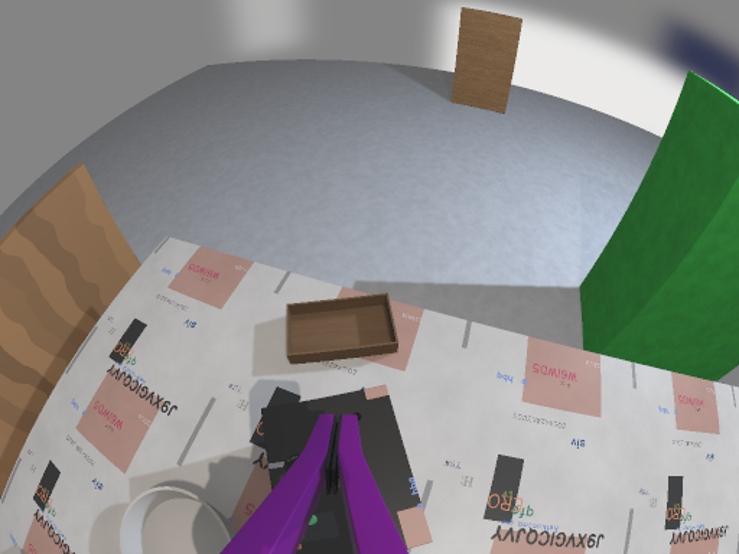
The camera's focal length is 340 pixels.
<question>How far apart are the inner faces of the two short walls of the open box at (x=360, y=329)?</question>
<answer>around 9.2 centimetres</answer>
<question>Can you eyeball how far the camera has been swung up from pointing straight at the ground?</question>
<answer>around 40 deg</answer>
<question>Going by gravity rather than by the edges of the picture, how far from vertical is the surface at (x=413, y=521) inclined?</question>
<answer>around 90 deg</answer>
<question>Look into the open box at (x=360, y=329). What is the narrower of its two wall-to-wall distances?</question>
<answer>around 5.1 centimetres</answer>
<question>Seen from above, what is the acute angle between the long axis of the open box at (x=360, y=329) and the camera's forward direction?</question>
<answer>around 82 deg</answer>
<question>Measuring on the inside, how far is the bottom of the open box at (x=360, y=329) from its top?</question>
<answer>around 1.6 centimetres</answer>
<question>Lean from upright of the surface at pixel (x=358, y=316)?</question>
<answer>around 90 deg</answer>
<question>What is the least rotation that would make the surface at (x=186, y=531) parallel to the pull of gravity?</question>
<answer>around 90 deg</answer>
